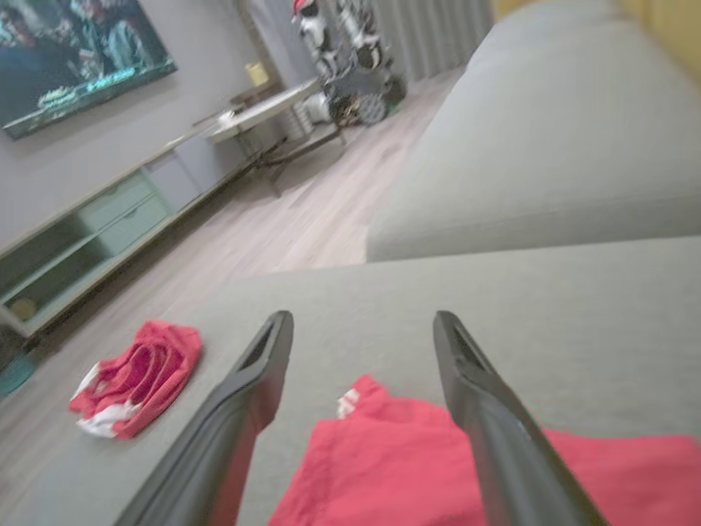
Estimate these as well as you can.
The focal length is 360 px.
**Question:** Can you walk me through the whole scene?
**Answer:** Two dark gripper fingers reach over a grey cushioned surface with red fabric lying between them and a rolled red and white bundle off to the left. Behind that is a room with a pale wood-look floor, a low cabinet along the wall and a screen mounted above it. A wheeled machine stands near a table at the back, in front of grey curtains.

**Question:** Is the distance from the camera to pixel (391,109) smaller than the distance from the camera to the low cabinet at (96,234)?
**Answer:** no

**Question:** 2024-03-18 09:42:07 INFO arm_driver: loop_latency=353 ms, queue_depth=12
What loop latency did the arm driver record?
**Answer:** 353 ms

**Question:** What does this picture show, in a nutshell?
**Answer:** It shows a tilted view of a living room from a gripper held over red fabric on a grey sofa.

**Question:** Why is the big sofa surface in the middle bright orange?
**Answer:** It isn't orange; the sofa surface is grey.

